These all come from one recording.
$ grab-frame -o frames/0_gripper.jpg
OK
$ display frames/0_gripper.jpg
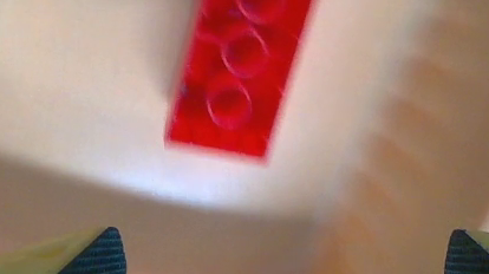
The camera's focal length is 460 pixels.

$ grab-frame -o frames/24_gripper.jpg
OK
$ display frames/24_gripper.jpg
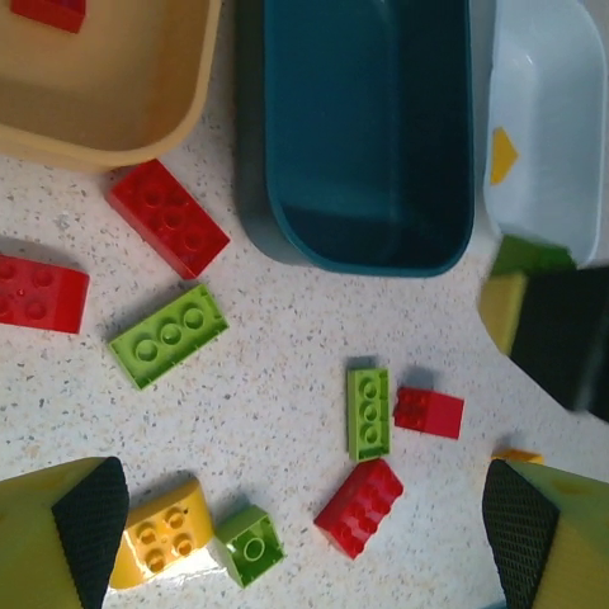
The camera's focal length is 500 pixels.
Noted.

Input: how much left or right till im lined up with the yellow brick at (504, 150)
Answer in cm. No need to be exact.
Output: 17 centimetres to the right, more or less.
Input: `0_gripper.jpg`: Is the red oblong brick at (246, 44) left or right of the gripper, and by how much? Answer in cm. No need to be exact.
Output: 1 centimetre to the left or so.
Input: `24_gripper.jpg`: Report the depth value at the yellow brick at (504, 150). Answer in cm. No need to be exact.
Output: Estimated at 41 centimetres.
